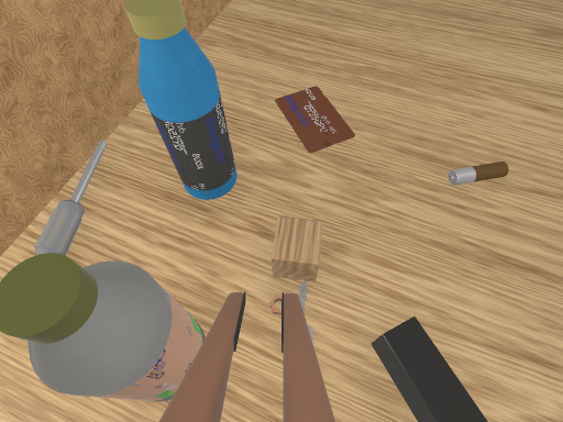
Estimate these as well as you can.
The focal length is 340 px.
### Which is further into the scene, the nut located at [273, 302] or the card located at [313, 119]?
card

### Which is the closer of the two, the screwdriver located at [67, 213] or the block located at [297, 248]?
block

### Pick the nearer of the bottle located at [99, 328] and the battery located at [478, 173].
bottle

